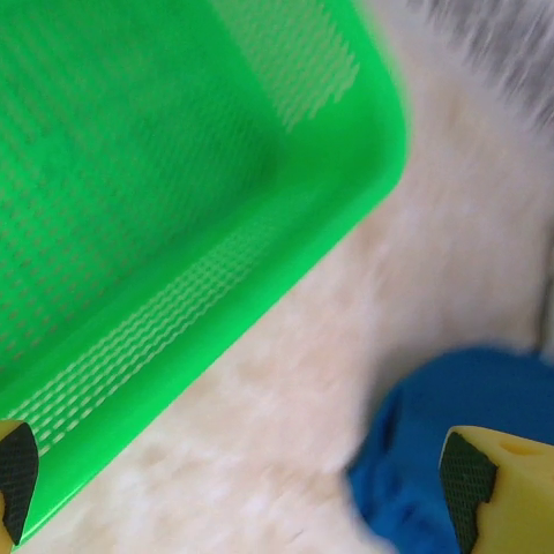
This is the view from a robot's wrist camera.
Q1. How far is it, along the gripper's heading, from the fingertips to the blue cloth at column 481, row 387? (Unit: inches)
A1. Estimated 8.8in.

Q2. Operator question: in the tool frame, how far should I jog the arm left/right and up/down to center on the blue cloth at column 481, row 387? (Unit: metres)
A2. It's 0.199m right and 0.167m down in the gripper's frame.

